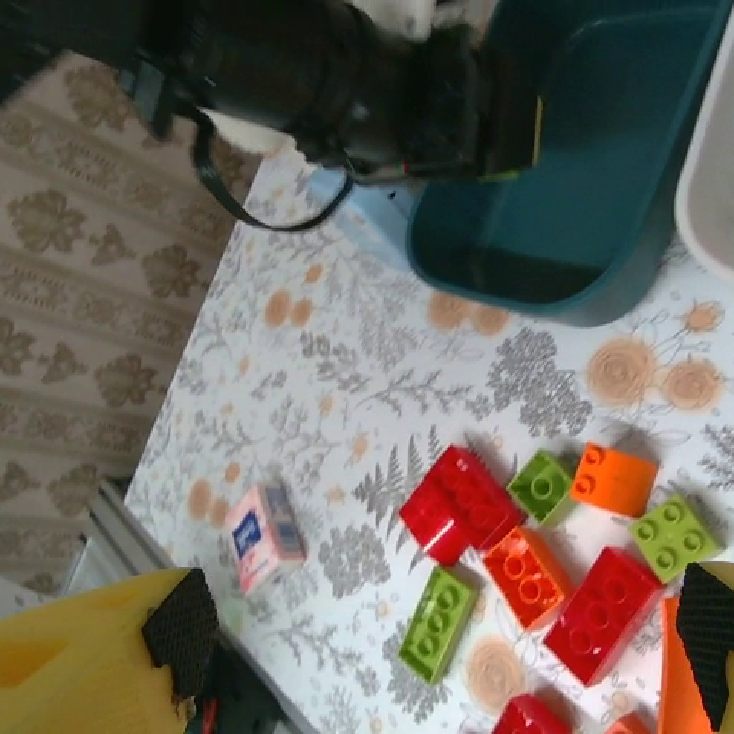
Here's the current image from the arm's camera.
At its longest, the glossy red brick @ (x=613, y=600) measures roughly 66 mm.
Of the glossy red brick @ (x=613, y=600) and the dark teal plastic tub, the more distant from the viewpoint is the dark teal plastic tub.
